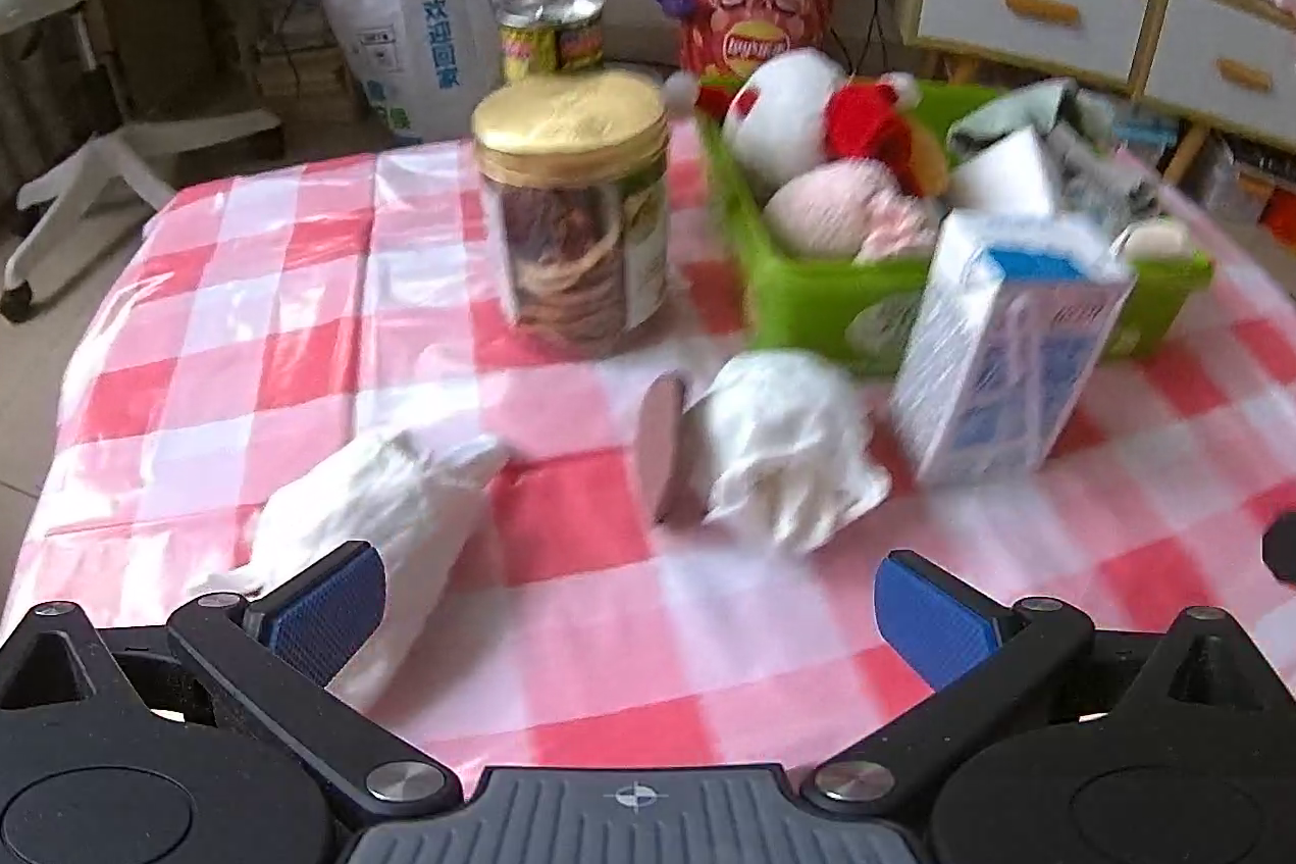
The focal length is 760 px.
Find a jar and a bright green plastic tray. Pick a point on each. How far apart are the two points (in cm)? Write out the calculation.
Jar: pixel (571, 150), depth ≈ 28.1 cm
Bright green plastic tray: pixel (842, 311), depth ≈ 30.4 cm
Offset across the image ≈ 12.4 cm
Depth offset = 30.4 - 28.1 = 2.3 cm
Distance = √(offset across the image² + depth offset²) = √(12.4² + 2.3²) = 12.6 cm
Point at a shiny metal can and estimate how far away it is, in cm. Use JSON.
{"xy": [548, 30], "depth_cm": 33.5}
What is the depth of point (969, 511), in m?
0.281
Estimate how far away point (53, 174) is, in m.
0.996
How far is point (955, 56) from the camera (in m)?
1.050
